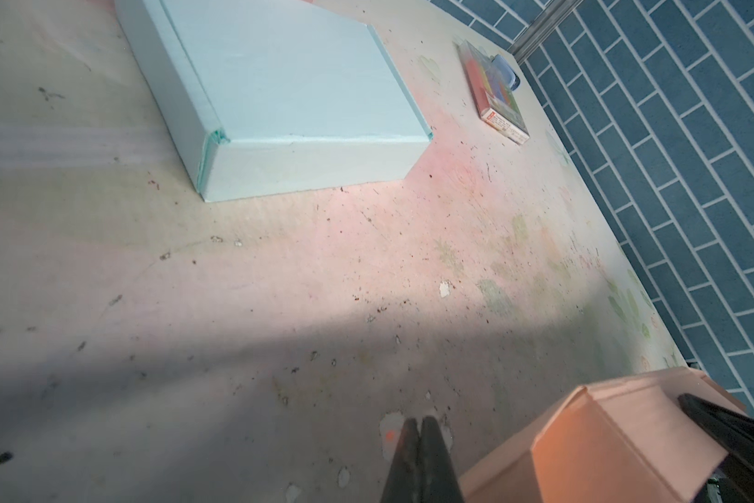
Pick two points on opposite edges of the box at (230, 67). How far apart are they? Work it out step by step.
Real size: about 15.4 cm
Opposite edges: (145, 78), (385, 49)
Size in the image = sqrt((385 - 145)^2 + (78 - 49)^2) = 242 px
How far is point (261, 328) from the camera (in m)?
0.147
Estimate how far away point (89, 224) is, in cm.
12.3
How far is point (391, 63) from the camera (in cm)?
24.0
